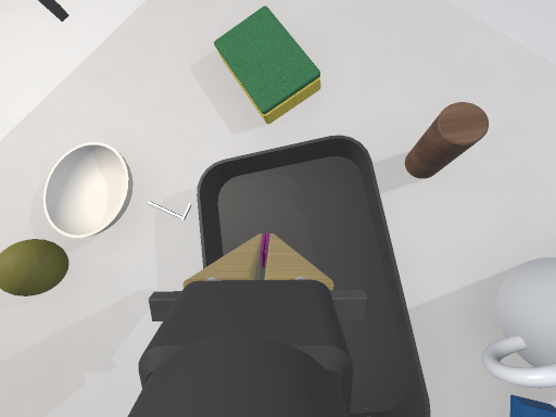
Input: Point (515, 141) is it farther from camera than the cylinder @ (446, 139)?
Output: yes
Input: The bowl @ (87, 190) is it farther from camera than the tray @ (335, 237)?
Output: yes
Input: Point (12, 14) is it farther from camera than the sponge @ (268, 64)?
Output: yes
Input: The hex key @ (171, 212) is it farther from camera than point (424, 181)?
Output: yes
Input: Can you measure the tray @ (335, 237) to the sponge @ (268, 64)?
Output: 183 millimeters
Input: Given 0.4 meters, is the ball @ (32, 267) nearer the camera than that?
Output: yes
